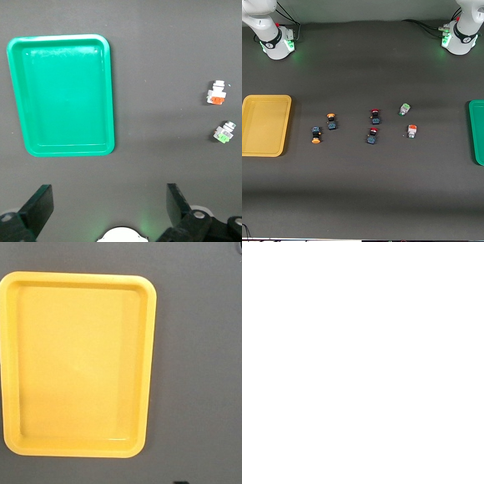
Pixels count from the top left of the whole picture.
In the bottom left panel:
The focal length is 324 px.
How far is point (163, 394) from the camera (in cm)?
61.7
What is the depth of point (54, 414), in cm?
62.7
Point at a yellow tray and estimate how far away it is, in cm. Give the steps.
Position in the image: (75, 373)
Endpoints: (72, 457), (77, 274)
Apparent size = sqrt((77 - 72)^2 + (457 - 274)^2) = 183 px
Physical size ≈ 33.9 cm
Depth = focal length * physical size / apparent size = 324 * 33.9 / 183 = 60.0 cm
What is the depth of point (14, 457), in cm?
65.2
